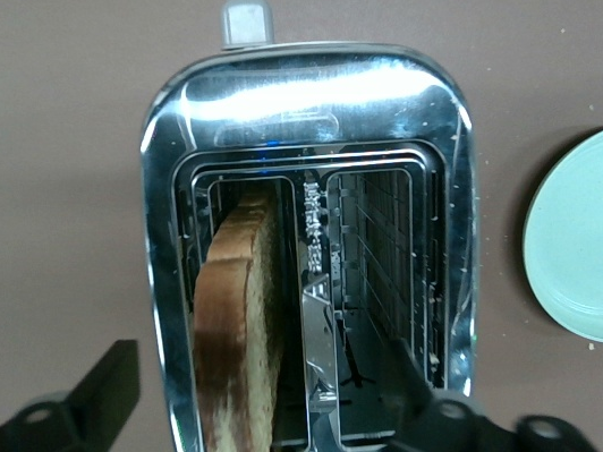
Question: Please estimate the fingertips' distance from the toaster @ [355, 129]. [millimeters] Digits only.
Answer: 96

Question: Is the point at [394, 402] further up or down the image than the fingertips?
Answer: down

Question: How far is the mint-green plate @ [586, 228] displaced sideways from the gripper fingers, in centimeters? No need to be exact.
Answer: right by 27

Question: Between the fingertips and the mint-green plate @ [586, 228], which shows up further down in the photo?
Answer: the fingertips

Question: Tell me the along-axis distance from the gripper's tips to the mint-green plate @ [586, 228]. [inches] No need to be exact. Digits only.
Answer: 9

